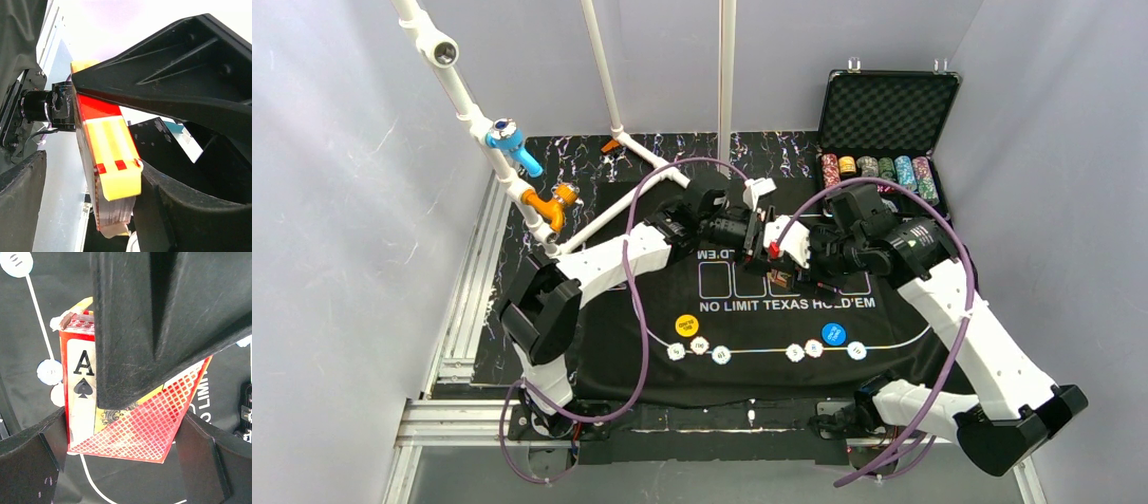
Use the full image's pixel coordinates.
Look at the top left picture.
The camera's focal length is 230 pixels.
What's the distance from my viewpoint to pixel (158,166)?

18.1 centimeters.

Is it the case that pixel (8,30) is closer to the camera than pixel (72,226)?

Yes.

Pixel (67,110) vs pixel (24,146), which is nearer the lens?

Pixel (67,110).

